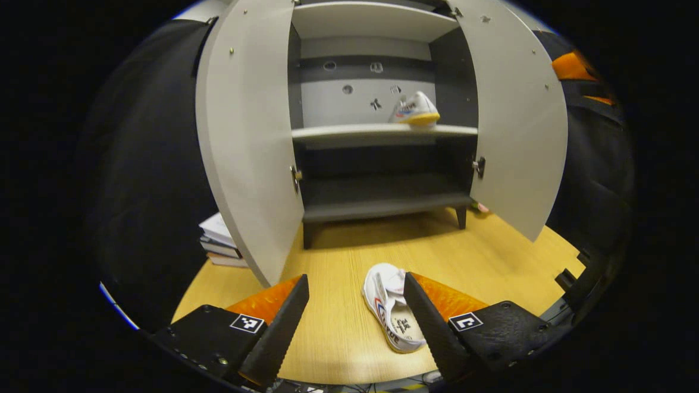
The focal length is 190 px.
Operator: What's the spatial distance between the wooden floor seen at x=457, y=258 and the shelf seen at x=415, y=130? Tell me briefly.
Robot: Estimated: 14.0 in.
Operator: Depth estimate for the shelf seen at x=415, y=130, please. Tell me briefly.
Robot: Looks like 14.7 in.
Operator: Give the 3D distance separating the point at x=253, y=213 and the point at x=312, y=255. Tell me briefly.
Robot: Roughly 11.1 in in a straight line.
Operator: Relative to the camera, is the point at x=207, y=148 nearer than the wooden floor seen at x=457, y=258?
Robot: Yes.
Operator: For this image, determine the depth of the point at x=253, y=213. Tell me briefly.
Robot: The depth is 8.8 in.
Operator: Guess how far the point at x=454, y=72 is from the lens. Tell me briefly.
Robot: Looks like 16.1 in.
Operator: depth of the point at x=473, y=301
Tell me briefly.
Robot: Its depth is about 3.3 in.
